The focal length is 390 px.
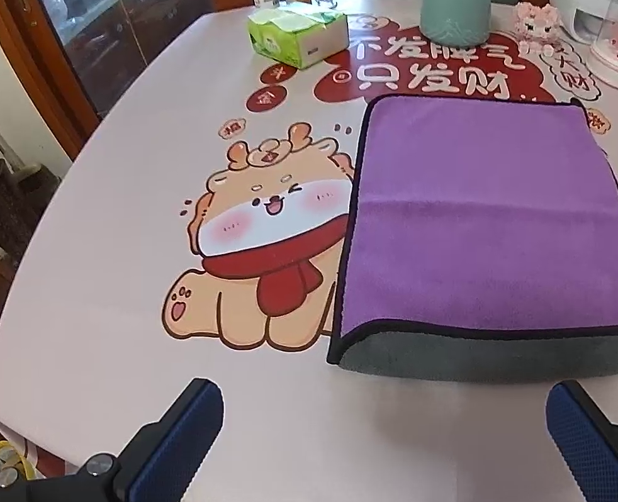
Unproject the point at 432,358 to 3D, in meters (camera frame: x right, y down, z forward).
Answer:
(0.087, 0.077, 0.260)

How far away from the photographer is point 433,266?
31.1 cm

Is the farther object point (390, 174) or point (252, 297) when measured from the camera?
point (390, 174)

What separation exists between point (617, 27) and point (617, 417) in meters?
0.549

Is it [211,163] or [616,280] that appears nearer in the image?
[616,280]

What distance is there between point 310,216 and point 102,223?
0.266m

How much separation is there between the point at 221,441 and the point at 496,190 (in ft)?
1.093

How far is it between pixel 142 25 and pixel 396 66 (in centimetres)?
164.4

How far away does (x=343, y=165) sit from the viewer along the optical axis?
1.314 ft

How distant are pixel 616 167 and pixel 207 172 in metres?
0.481

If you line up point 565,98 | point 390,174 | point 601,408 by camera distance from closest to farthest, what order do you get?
1. point 601,408
2. point 390,174
3. point 565,98

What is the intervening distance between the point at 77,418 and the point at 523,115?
0.590 meters

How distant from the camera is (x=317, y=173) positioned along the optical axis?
1.313 ft

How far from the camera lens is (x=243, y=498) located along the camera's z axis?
0.794 ft

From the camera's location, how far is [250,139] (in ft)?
1.491

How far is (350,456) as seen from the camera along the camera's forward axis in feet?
0.808

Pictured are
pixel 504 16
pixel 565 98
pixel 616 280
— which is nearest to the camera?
pixel 616 280

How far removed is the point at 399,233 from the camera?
0.335 m

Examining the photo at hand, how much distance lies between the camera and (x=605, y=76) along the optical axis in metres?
0.424

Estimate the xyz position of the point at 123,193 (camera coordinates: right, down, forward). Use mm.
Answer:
(-241, -75, 453)

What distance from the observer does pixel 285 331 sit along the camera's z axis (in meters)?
0.309

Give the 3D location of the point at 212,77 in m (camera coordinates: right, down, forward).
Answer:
(-0.166, -0.280, 0.573)

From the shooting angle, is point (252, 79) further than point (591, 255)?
Yes
